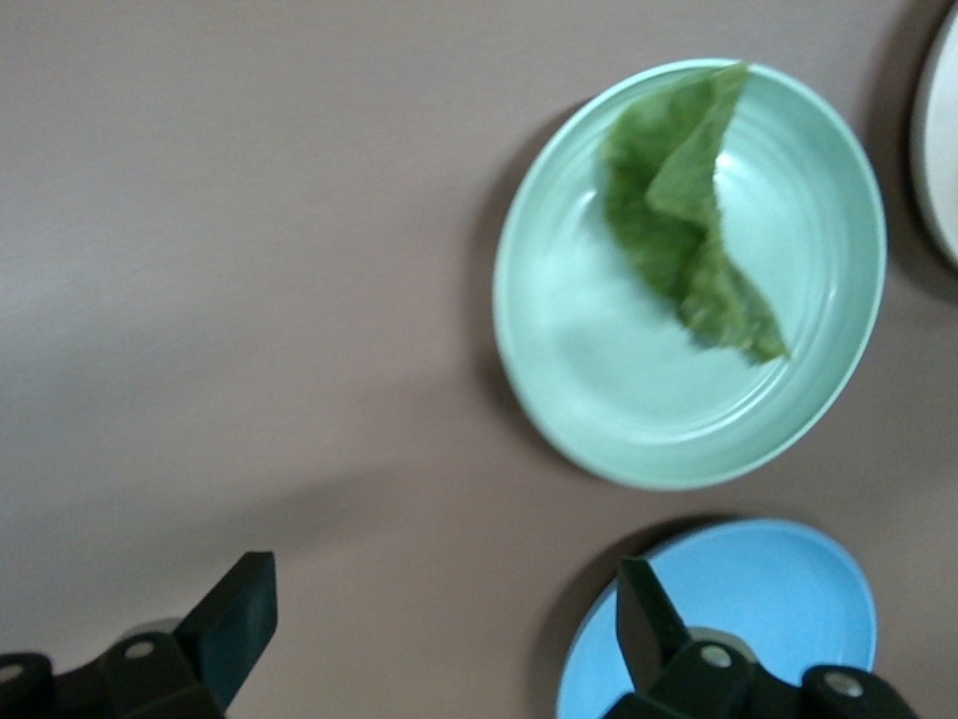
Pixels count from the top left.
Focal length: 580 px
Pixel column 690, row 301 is 0.6 in above the table.
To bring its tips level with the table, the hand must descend 4.9 in.
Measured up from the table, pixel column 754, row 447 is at 0.8 in.
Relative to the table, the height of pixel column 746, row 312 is 0.8 in.
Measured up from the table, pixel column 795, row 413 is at 0.8 in.
